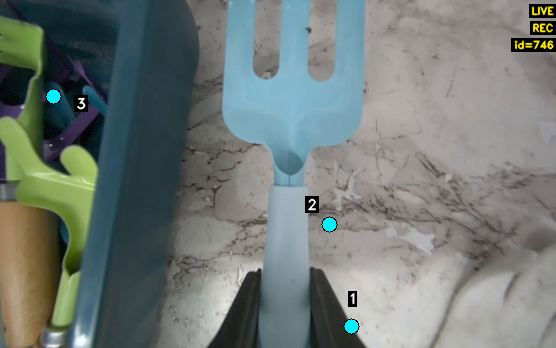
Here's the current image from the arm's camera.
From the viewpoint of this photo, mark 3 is 112 millimetres away.
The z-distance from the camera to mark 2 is 129 millimetres.
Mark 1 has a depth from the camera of 62 millimetres.
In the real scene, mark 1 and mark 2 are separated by 69 millimetres, point to point.
